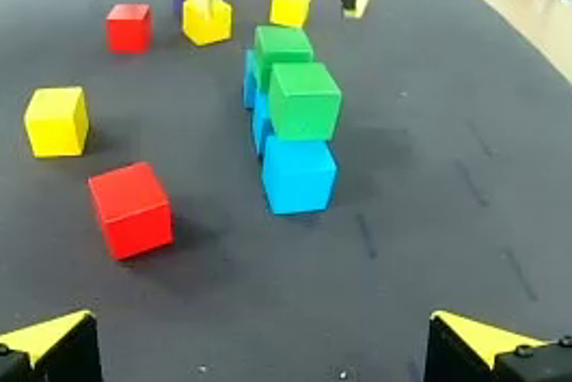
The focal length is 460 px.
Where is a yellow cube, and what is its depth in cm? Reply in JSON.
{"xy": [57, 115], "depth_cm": 23.3}
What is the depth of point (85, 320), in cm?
9.5
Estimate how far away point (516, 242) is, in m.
0.24
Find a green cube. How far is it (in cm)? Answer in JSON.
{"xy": [305, 98], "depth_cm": 21.9}
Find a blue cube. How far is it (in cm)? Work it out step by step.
Location: (296, 173)
Edge pixels: (293, 212), (303, 141)
Size in pixels = sqrt((303 - 293)^2 + (212 - 141)^2) = 72 px
Real size: about 3.7 cm
Distance = focal length * real size / size in pixels = 460 * 3.7 / 72 = 23.6 cm
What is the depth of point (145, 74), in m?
0.33
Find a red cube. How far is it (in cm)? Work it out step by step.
Location: (128, 195)
Edge pixels: (119, 168), (146, 250)
Size in pixels = sqrt((146 - 119)^2 + (250 - 168)^2) = 86 px
Real size: about 4.0 cm
Distance = focal length * real size / size in pixels = 460 * 4.0 / 86 = 21.4 cm
